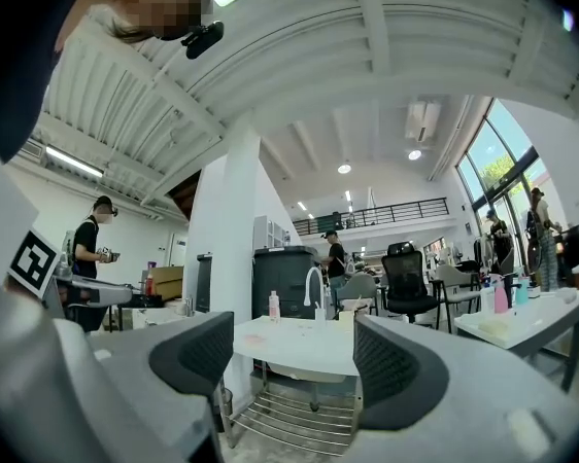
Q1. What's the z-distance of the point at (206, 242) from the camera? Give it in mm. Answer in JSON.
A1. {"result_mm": 1814}

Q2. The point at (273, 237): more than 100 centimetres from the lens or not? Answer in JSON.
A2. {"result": true}

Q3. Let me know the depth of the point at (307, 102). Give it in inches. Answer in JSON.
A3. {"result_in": 49.3}

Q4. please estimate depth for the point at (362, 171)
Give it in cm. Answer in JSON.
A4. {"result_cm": 599.4}

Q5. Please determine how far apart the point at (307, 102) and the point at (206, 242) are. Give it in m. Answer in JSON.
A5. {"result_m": 1.895}

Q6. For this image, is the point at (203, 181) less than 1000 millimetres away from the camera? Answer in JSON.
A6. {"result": false}

